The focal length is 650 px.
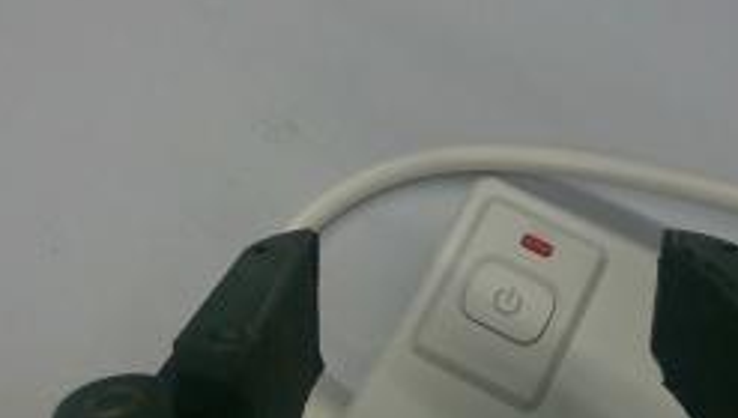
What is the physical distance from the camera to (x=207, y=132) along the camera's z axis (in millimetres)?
183

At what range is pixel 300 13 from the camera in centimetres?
19.4

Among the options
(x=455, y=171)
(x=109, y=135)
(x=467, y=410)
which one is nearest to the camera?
(x=467, y=410)

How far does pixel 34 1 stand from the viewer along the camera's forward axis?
8.13 inches

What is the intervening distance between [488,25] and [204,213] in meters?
0.094

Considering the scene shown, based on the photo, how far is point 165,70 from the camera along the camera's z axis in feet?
0.631

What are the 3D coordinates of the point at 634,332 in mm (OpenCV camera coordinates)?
(54, 25, 126)

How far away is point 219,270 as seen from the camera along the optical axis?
0.169 m

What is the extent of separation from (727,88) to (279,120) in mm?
122

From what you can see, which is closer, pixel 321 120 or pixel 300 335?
pixel 300 335

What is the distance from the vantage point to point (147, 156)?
18.3cm

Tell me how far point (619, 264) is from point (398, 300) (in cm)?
5.4

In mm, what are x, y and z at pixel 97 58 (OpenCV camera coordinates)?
(-77, -43, 196)

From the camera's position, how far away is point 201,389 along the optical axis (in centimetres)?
6.8

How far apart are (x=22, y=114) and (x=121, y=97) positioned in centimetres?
2.8

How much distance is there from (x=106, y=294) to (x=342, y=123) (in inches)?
2.95

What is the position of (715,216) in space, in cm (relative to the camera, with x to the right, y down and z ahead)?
(8.8, 0.2, 15.7)

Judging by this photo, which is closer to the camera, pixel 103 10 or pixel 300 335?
pixel 300 335

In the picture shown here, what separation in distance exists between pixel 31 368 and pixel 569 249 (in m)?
0.133

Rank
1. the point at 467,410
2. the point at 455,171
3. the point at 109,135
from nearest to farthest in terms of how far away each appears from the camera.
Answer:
1. the point at 467,410
2. the point at 455,171
3. the point at 109,135

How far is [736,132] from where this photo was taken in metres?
0.164

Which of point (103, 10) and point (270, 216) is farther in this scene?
point (103, 10)

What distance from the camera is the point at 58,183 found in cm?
18.3
